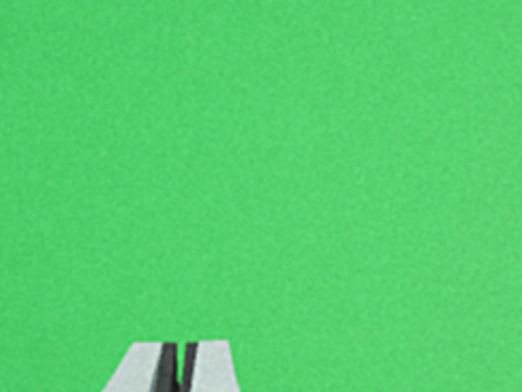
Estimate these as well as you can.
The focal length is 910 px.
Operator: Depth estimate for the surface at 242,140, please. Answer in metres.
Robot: 0.256 metres
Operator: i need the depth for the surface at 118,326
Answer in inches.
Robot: 10.5 inches
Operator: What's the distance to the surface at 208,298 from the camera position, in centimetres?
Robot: 26.4 centimetres
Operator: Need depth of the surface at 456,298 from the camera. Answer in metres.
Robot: 0.258 metres
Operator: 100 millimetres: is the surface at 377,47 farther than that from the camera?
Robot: yep
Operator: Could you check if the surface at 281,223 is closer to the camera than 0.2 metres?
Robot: nope
